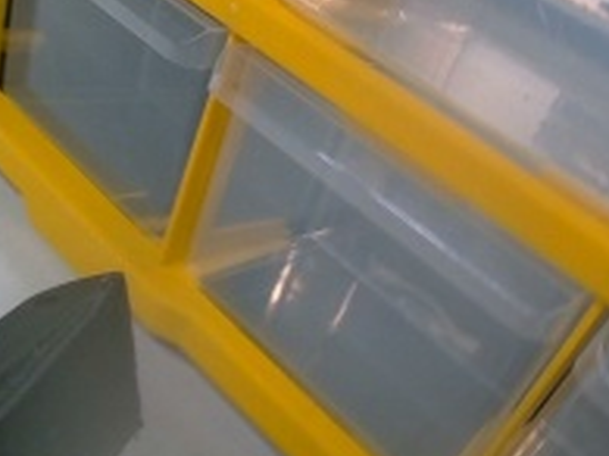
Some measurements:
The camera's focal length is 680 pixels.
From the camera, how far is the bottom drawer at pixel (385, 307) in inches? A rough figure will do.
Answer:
Roughly 7 in from the viewpoint.
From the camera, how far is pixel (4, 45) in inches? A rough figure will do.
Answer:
Roughly 11 in from the viewpoint.
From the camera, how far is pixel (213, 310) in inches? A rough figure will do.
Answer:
Roughly 9 in from the viewpoint.
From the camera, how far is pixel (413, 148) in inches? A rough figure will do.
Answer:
Roughly 6 in from the viewpoint.
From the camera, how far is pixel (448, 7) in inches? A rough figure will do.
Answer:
Roughly 6 in from the viewpoint.
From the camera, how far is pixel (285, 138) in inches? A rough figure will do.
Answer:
Roughly 7 in from the viewpoint.
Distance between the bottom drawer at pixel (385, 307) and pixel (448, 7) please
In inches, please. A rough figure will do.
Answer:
Estimated: 3 in.
